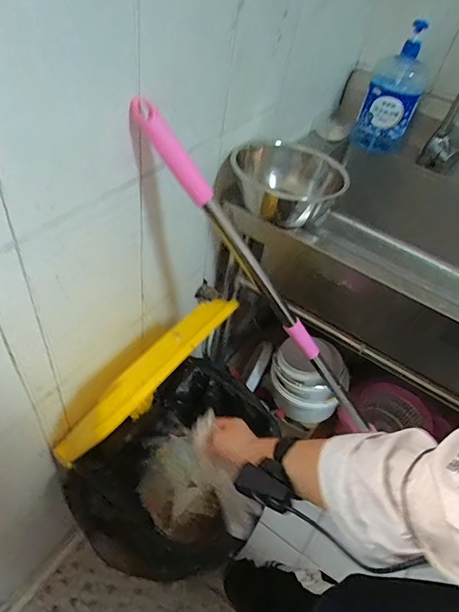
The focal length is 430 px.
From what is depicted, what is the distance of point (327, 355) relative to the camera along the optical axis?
3.826ft

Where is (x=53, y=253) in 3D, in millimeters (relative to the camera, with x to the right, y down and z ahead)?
(-220, -65, 531)

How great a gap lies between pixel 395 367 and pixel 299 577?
425mm

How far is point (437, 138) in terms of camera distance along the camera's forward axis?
36.41 inches

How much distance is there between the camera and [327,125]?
1003 millimetres

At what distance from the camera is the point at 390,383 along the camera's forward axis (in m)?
1.183

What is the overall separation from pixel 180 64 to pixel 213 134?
114 millimetres

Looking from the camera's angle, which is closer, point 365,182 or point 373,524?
point 373,524

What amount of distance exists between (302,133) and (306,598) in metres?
0.946

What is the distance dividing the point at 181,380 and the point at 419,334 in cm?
48.9

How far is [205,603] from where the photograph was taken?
1012 millimetres

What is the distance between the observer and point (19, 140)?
416 mm

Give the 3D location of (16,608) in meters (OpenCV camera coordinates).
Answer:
(-0.472, 0.672, 0.945)

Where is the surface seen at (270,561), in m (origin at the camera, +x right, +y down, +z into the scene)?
(0.084, 0.525, 0.876)

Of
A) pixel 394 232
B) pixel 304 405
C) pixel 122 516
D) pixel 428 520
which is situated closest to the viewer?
pixel 428 520

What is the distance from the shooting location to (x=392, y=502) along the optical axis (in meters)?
0.362

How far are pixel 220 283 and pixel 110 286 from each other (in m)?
0.350

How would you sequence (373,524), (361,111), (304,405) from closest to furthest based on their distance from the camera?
(373,524), (361,111), (304,405)

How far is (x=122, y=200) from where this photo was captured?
59.8 centimetres

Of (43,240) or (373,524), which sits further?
(43,240)

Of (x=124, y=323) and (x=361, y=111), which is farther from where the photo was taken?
(x=361, y=111)

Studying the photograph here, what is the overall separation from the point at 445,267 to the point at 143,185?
0.833 metres

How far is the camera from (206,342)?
3.798 ft
